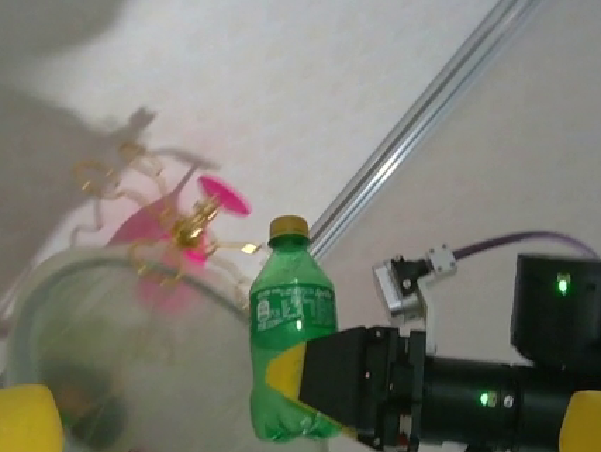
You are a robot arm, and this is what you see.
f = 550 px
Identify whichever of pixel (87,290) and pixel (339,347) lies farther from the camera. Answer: pixel (87,290)
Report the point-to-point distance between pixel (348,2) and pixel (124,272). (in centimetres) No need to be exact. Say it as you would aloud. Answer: forty-one centimetres
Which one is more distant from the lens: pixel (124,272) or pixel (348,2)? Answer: pixel (348,2)
